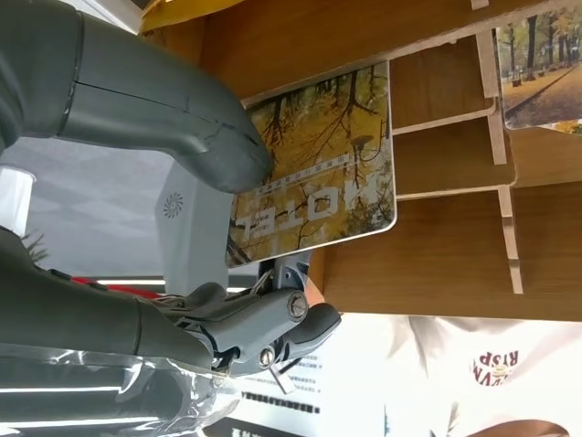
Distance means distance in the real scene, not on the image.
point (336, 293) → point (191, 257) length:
117.5 cm
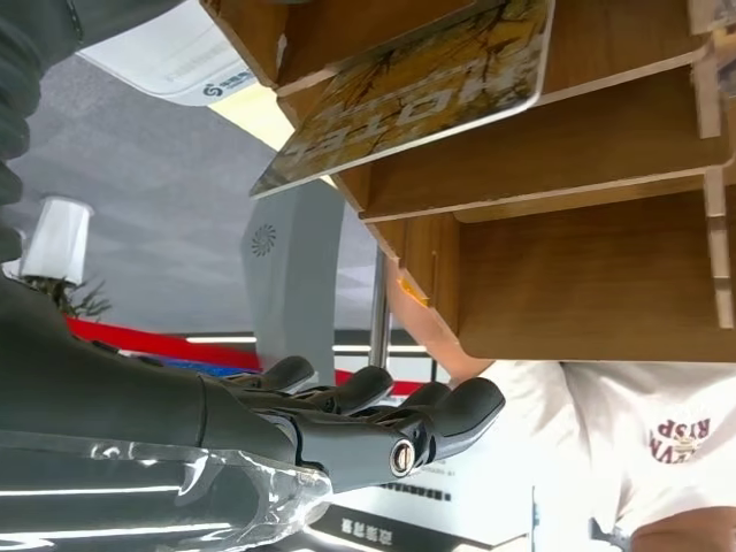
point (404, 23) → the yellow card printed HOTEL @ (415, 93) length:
3.6 cm
